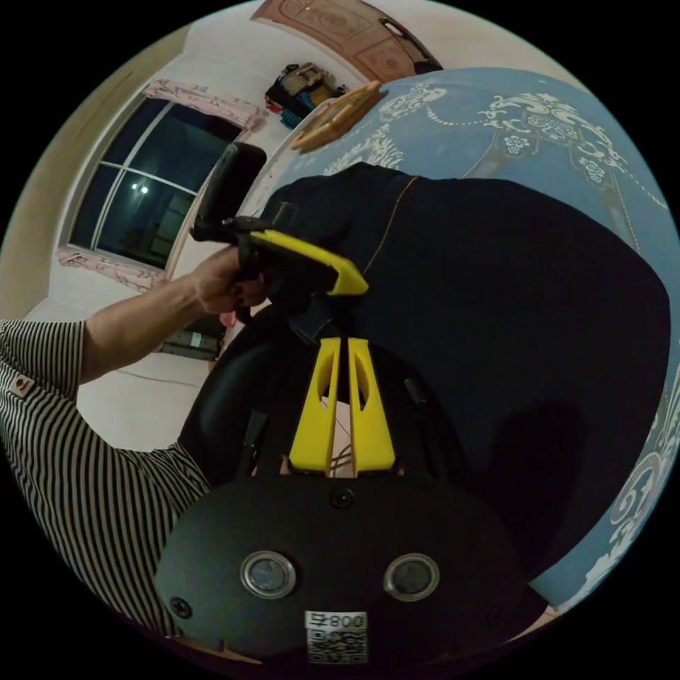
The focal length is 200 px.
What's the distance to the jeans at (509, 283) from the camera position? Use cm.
about 10.8 centimeters
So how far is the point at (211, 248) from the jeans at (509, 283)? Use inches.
about 121.2 inches
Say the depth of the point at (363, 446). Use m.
about 0.065 meters
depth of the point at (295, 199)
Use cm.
about 35.8 centimeters
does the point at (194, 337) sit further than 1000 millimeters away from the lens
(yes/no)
yes
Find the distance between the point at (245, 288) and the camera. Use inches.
about 7.5 inches
